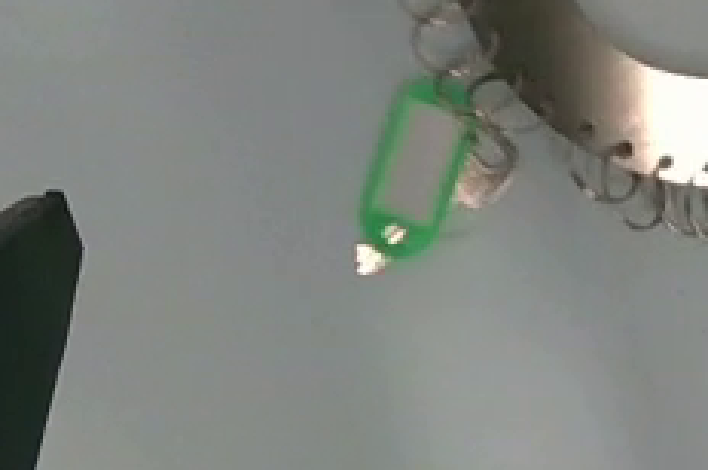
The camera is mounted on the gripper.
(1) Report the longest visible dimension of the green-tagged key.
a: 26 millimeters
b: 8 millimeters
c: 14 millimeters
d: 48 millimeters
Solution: d: 48 millimeters
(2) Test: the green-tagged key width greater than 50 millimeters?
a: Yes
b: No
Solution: b: No
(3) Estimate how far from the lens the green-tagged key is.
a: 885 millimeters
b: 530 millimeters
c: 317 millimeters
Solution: c: 317 millimeters
